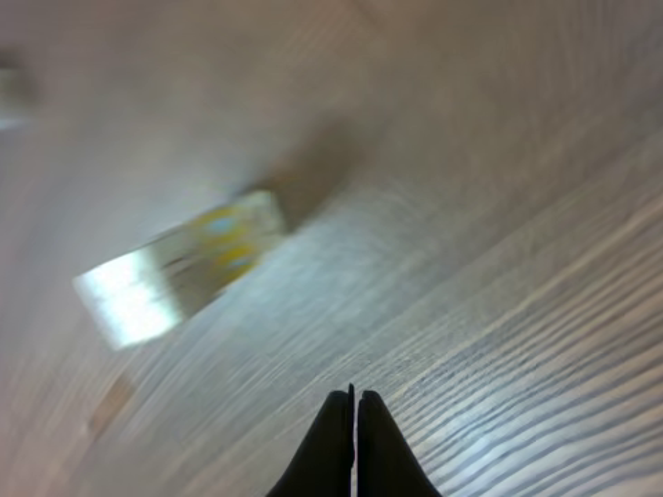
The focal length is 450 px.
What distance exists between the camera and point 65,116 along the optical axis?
27.0cm

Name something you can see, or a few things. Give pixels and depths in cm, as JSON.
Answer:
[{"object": "tower", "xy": [187, 269], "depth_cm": 16.9}]

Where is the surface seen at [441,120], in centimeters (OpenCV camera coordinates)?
(4.7, -5.4, 18.8)

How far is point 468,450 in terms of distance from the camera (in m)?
0.236

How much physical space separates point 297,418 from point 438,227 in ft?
0.501

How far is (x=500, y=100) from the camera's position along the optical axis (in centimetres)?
17.6

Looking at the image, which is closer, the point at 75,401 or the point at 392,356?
the point at 392,356

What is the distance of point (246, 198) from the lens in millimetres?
213

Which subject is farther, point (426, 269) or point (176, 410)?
point (176, 410)

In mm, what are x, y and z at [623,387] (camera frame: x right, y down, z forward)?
(132, 63, 194)

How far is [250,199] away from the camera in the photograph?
8.49 inches

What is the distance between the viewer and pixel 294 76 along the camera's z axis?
0.677ft

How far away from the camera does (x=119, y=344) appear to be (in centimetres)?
31.9

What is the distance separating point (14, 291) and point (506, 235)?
353mm

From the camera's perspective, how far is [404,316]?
0.225m

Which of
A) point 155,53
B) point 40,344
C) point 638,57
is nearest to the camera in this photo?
point 638,57

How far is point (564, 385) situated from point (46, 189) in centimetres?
32.4

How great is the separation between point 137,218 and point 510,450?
24.6 cm
